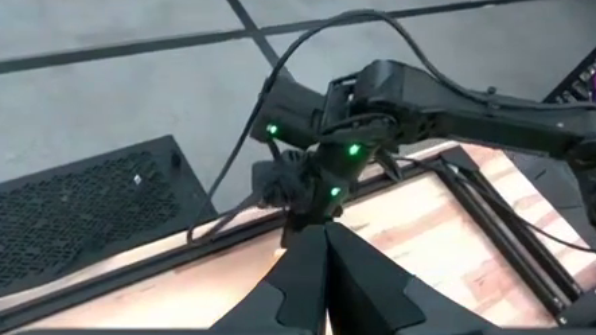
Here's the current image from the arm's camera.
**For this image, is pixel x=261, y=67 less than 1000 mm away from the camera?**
No.

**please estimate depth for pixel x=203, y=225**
60.7 cm.

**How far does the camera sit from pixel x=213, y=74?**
201.1 cm.

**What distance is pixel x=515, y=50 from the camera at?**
303.0 cm.

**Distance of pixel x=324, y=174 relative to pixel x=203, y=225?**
21.8 cm.

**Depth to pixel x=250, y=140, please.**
181.9 cm.

